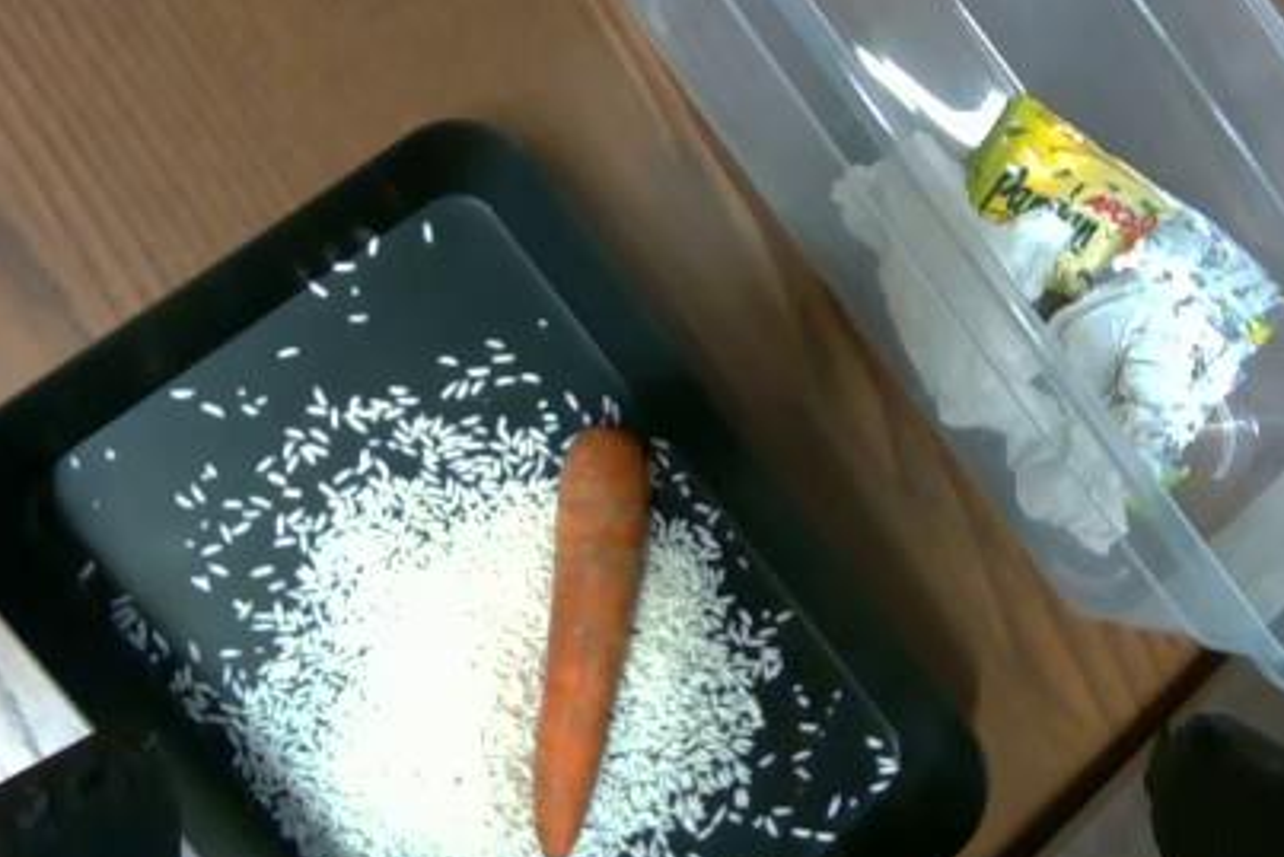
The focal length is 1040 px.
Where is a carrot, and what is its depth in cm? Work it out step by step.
Pixel: (603, 485)
Edge pixels: (571, 850), (610, 428)
Apparent span = √((610 − 571)² + (850 − 428)²) = 424 px
True span ≈ 12.8 cm
Depth = focal length × true span ÷ apparent span = 1040 × 12.8 ÷ 424 = 31.4 cm
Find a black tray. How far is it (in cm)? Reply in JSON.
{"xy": [52, 504], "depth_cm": 29.7}
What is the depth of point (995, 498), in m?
0.368
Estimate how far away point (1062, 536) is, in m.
0.344
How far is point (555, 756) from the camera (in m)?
0.308
